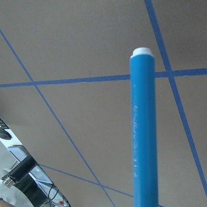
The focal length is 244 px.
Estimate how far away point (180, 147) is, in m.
0.471
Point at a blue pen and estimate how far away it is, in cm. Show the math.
Location: (143, 143)
Edge pixels: (132, 151), (156, 150)
Span in the image = √((156 - 132)² + (151 - 150)²) = 24 px
Physical span ≈ 1.4 cm
Depth = focal length · physical span / span in the image = 244 · 1.4 / 24 = 14.2 cm
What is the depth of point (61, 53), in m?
0.486
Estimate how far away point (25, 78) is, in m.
0.635
